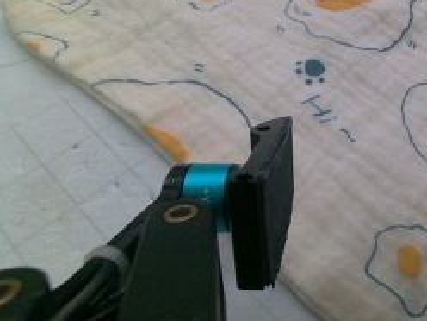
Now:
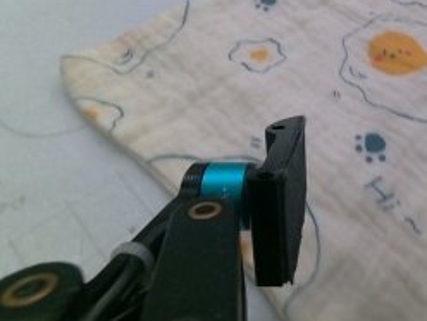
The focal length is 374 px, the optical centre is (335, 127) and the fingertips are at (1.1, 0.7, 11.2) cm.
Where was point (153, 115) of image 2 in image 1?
[98, 47]
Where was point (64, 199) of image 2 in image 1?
[7, 121]
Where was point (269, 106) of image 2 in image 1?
[213, 37]
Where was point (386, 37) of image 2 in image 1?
out of view
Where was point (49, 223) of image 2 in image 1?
out of view
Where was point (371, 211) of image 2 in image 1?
[307, 123]
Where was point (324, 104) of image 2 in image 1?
[268, 37]
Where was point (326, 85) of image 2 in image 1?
[270, 21]
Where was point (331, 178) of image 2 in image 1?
[271, 97]
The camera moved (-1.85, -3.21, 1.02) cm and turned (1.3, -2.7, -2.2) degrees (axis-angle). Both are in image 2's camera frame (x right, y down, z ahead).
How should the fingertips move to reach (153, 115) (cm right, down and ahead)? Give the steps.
Match in image 1: (98, 47)
Lens distortion: small
With the camera's turn undone = (98, 47) rotated by (-1.3, 2.7, 2.2) degrees = (126, 50)
Disparity in y = 50 − 115 = -65 px
Pixels from centre = 50 − 127 = -77 px
Depth = (focal length × move down − pixels from centre × move ahead) ÷ disparity = (374 × (-3.21) − (-77) × 1.02) ÷ (-65) = (-1200.54 − (-78.54)) ÷ (-65) = -1122 ÷ (-65) = 17.3 cm
Right of the camera = (x − centre x) × depth ÷ focal length = (153 − 335) × 17.3 ÷ 374 = -8.4 cm
Down from the camera = (y − centre y) × depth ÷ focal length = (115 − 127) × 17.3 ÷ 374 = -0.6 cm
Offset = (right, down, depth) − fingertips = (-8.4, -0.6, 17.3) − (1.1, 0.7, 11.2) = (-9.5, -1.3, 6.1) cm
Is that point where the fingertips would close? no
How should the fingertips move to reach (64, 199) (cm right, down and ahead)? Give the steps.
Match in image 1: (7, 121)
Lens distortion: small
With the camera's turn undone = (7, 121) rotated by (-1.3, 2.7, 2.2) degrees = (37, 118)
Disparity in y = 118 − 199 = -81 px
Pixels from centre = 118 − 127 = -9 px
Depth = (focal length × move down − pixels from centre × move ahead) ÷ disparity = (374 × (-3.21) − (-9) × 1.02) ÷ (-81) = (-1200.54 − (-9.18)) ÷ (-81) = -1191.36 ÷ (-81) = 14.7 cm
Right of the camera ≈ -10.8 cm
Down from the camera ≈ 2.8 cm
Offset = (right, down, depth) − fingertips = (-10.8, 2.8, 14.7) − (1.1, 0.7, 11.2) = (-11.9, 2.1, 3.5) cm
Is that point where the fingertips would close? no
